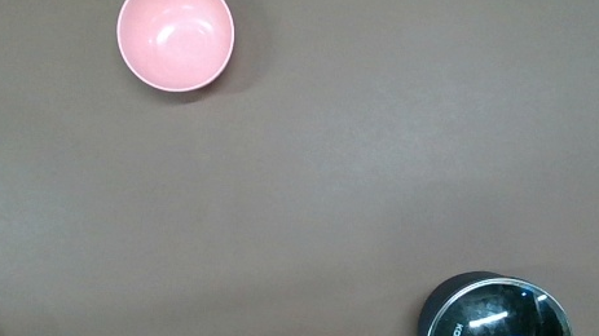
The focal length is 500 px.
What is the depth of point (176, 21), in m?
0.624
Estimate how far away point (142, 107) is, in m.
0.640
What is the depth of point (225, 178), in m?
0.645
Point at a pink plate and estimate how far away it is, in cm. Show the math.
Pixel: (174, 29)
Endpoints: (117, 32), (233, 32)
Apparent size = 233 - 117 = 116 px
Physical size ≈ 13.8 cm
Depth = focal length · physical size / apparent size = 500 · 13.8 / 116 = 59.5 cm
